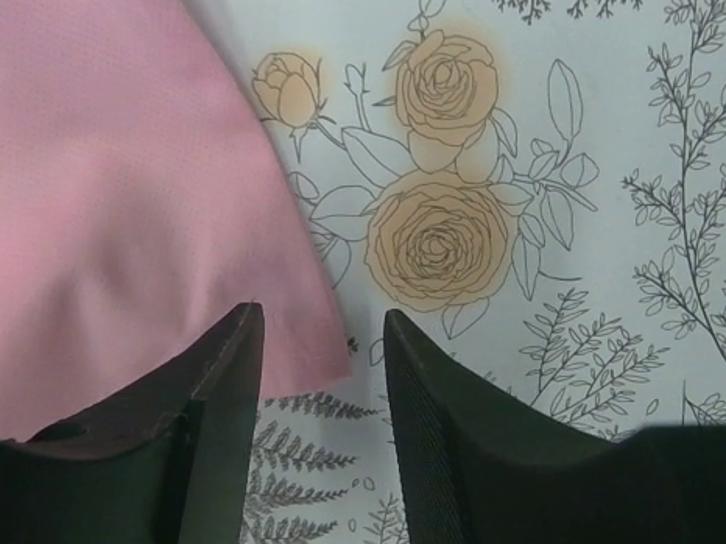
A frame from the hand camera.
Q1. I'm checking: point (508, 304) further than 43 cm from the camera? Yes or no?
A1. no

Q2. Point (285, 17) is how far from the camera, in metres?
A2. 0.145 m

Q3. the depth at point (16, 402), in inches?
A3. 6.2 in

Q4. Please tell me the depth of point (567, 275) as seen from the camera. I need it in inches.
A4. 6.8 in

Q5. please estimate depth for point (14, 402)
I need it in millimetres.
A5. 158 mm

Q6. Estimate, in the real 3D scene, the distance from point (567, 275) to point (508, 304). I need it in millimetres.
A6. 18 mm

